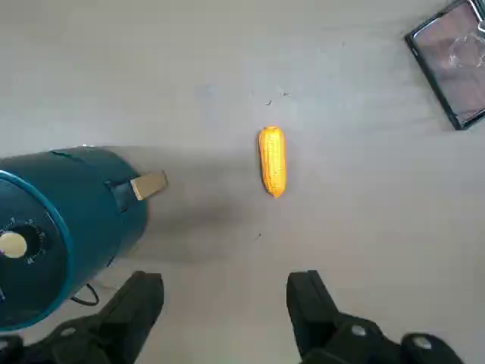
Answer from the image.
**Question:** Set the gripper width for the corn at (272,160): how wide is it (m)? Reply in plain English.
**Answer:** The estimated width of the corn at (272,160) is 0.049 metres.

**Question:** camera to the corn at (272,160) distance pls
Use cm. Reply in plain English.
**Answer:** In camera coordinates, the corn at (272,160) has a depth of 54.1 centimetres.

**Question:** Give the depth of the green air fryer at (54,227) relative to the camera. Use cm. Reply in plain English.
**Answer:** The green air fryer at (54,227) is at a depth of 35.5 centimetres.

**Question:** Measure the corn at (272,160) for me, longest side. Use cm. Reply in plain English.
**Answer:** The span of the corn at (272,160) along its longest direction is 13.3 centimetres.

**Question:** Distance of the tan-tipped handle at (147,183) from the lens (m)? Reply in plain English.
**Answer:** In this image, the depth of the tan-tipped handle at (147,183) is roughly 0.504 metres.

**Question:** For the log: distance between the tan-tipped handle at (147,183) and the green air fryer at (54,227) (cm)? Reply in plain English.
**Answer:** The straight-line distance between the tan-tipped handle at (147,183) and the green air fryer at (54,227) is 17.1 centimetres.

